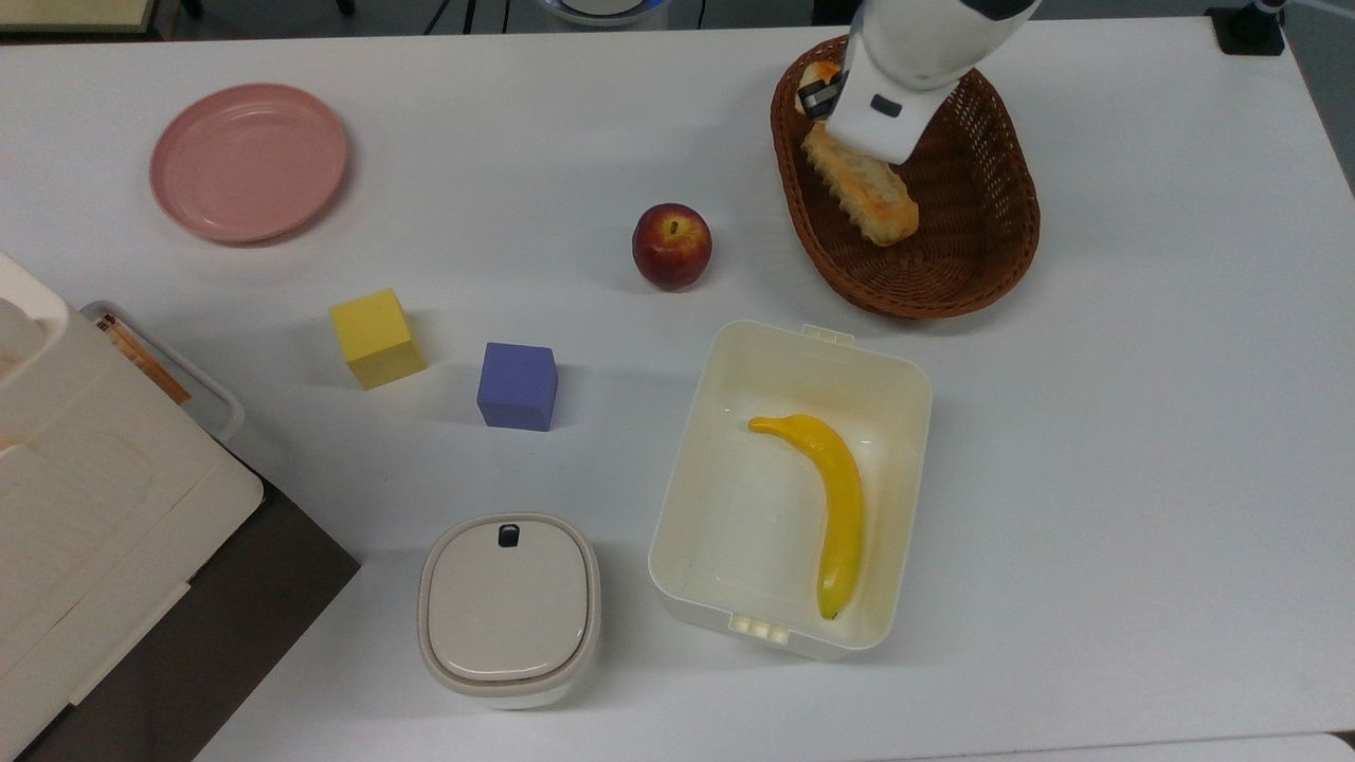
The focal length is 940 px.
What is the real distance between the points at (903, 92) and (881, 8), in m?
0.07
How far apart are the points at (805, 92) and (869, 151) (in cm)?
13.0
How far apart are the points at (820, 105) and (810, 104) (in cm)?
1.0
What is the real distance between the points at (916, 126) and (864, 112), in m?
0.04
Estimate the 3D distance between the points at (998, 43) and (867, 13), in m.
0.10
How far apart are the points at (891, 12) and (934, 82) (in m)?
0.07
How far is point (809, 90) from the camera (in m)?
0.78
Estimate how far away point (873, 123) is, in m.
0.66
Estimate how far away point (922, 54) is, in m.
0.58
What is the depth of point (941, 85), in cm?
64.2
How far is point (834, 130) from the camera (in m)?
0.67
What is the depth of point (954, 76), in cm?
63.2
